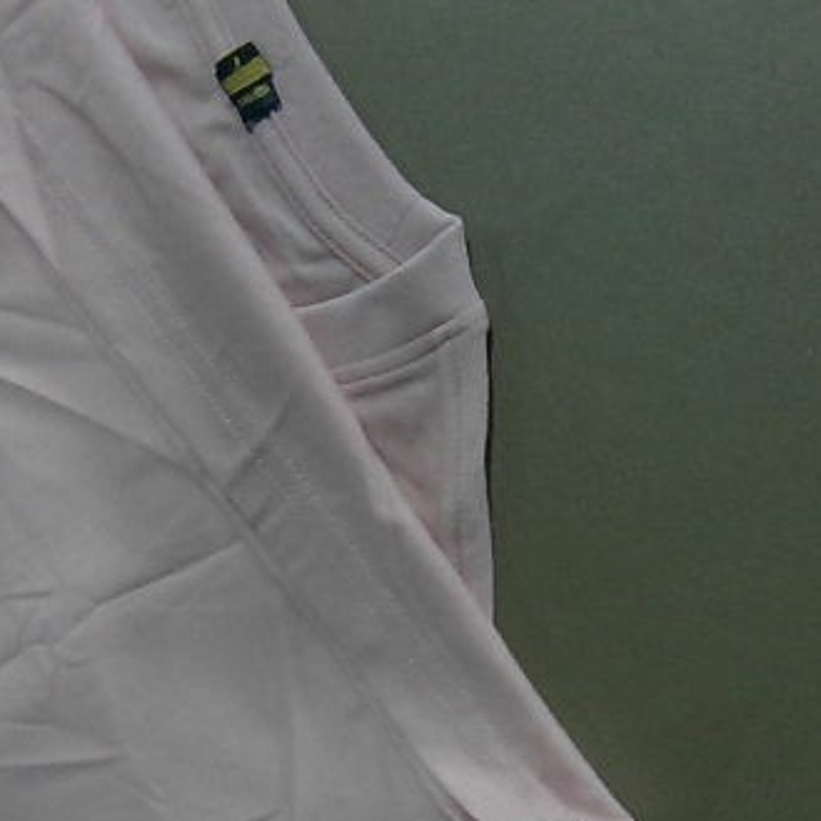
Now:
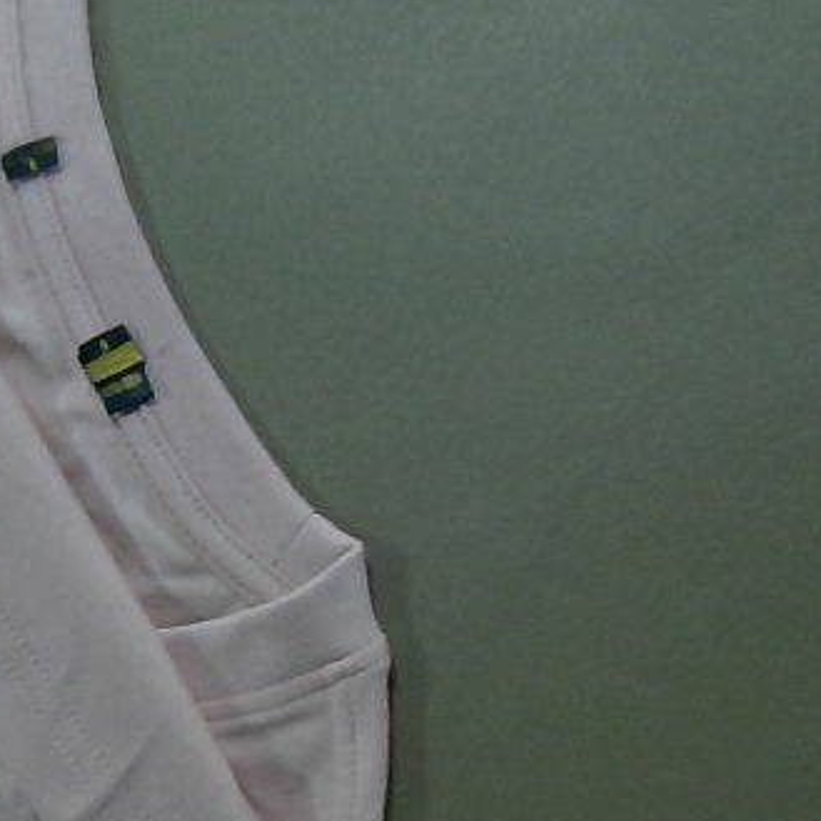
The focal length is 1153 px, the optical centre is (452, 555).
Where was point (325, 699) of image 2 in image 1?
[435, 359]
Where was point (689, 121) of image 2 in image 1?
out of view
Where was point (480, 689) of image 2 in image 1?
[564, 343]
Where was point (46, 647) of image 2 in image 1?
[204, 329]
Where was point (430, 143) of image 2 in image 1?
out of view
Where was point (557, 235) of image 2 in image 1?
out of view
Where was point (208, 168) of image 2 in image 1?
out of view
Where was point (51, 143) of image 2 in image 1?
out of view
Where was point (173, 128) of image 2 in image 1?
out of view
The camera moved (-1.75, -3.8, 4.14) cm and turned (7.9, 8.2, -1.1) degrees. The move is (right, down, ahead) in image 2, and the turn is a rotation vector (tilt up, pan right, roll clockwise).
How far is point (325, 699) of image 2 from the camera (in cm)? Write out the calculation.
Same point in image 1: (435, 359)
Lens distortion: small
With the camera's turn undone = (435, 359) rotated by (-7.9, -8.2, 1.1) degrees = (272, 517)
Disparity in y = 517 - 699 = -182 px
Pixels from centre = 517 - 555 = -38 px
Depth = (focal length * move down - pixels from centre * move ahead) / disparity = (1153 * (-3.8) - (-38) * 4.14) / (-182) = (-4381.4 - (-157.32)) / (-182) = -4224.08 / (-182) = 23.2 cm
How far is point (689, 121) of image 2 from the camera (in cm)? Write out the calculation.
Same point in image 1: out of view, so can't triangulate
Estimated depth: about 22.3 cm
